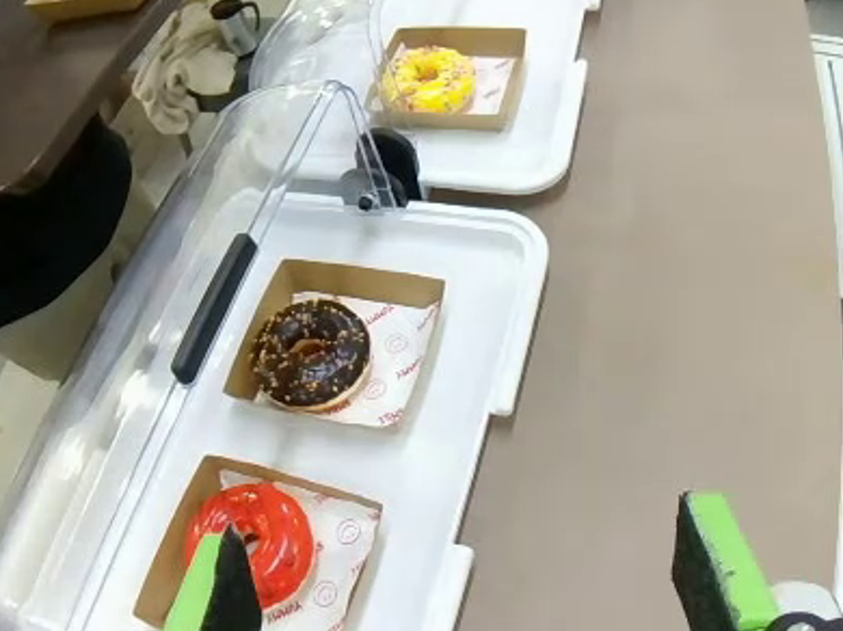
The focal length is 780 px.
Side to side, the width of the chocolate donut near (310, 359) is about 9.2 cm.
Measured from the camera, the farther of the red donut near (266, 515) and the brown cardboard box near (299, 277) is the brown cardboard box.
